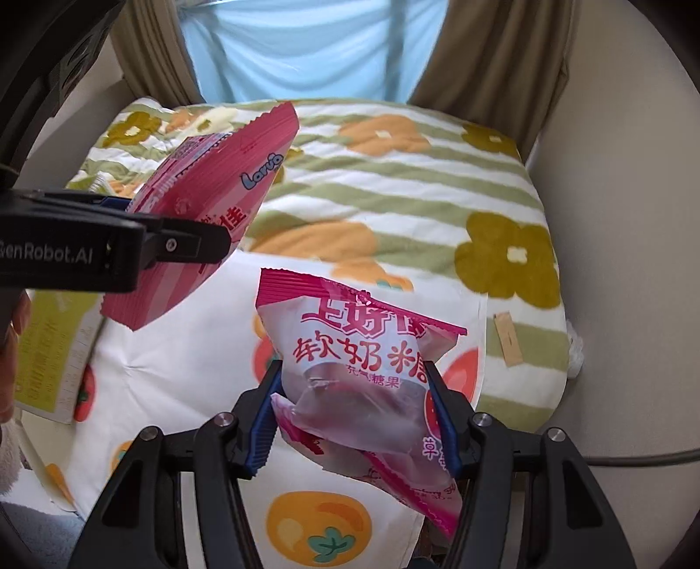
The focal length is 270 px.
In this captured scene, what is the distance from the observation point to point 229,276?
27.7cm

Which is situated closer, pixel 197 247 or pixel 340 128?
pixel 197 247

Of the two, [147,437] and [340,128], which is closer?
[147,437]

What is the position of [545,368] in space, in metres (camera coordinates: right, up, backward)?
(0.349, -0.125, -0.378)

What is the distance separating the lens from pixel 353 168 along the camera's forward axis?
647 millimetres

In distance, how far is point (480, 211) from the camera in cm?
56.1

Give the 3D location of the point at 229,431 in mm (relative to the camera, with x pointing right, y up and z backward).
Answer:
(-38, -42, -71)

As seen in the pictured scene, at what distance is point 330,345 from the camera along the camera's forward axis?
9.8 cm

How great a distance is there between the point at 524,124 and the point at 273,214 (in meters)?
1.055

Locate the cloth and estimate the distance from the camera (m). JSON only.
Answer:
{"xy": [184, 350], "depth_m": 0.232}

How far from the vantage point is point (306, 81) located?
998 millimetres

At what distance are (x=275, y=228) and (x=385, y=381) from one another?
51.6 centimetres

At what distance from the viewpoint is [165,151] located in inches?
30.11

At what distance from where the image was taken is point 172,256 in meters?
0.098

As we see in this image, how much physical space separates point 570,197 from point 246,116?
1.184 metres

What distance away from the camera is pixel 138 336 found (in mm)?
236

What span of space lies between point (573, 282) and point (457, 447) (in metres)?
0.791

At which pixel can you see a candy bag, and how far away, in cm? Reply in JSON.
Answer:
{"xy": [363, 372], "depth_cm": 9.1}

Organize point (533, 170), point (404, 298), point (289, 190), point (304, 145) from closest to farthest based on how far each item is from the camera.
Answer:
point (404, 298), point (289, 190), point (304, 145), point (533, 170)
